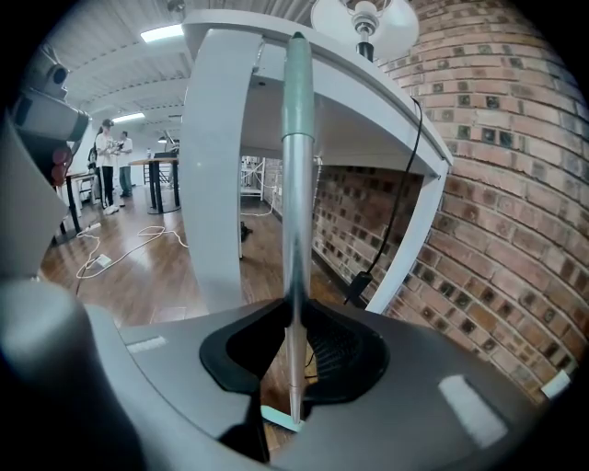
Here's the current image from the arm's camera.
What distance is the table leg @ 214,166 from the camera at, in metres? 0.097 metres.
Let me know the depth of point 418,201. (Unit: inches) 12.4 inches.
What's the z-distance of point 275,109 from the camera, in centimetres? 14.9 centimetres.
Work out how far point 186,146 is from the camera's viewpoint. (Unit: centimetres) 8.2 centimetres.
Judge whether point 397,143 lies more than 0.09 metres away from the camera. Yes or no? Yes.
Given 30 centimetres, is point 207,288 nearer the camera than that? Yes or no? Yes.
